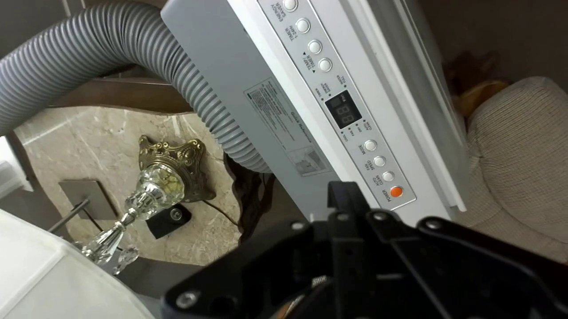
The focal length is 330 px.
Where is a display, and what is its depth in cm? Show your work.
Position in the image: (346, 114)
Edge pixels: (335, 95), (351, 123)
Size in the image = √((351 - 335)² + (123 - 95)²) = 32 px
Physical size ≈ 3.8 cm
Depth = focal length · physical size / size in the image = 330 · 3.8 / 32 = 39.2 cm
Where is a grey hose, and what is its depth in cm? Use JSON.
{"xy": [115, 36], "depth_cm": 65.8}
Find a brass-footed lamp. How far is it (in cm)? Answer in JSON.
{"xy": [172, 178], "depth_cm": 77.4}
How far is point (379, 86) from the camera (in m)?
0.365
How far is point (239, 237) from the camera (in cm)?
93.4
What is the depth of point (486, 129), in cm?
71.4
